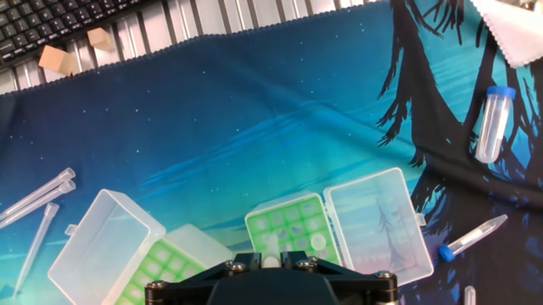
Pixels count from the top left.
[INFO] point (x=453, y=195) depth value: 54 centimeters
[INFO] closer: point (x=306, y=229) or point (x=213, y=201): point (x=306, y=229)
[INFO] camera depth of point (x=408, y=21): 55 centimeters
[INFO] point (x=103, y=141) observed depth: 56 centimeters
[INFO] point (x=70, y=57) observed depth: 55 centimeters
